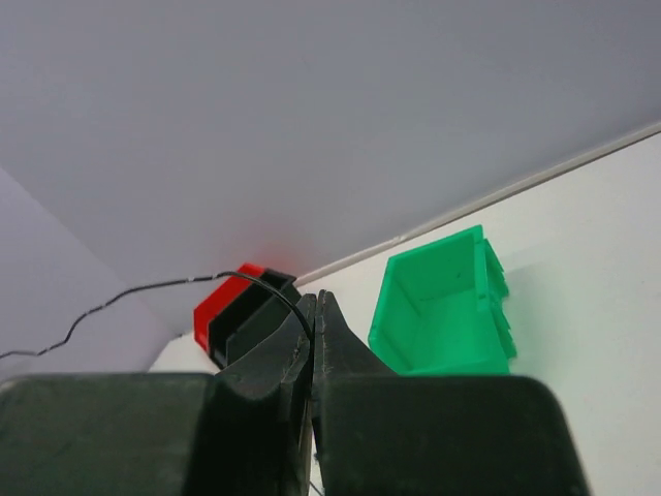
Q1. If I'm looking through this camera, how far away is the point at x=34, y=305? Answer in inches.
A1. ~30.6 in

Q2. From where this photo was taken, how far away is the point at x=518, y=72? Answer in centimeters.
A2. ~56.4 cm

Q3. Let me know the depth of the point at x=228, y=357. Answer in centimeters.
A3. ~59.0 cm

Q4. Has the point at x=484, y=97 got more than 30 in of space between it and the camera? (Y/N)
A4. N

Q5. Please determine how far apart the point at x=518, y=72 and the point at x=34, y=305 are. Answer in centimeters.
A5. ~93.1 cm

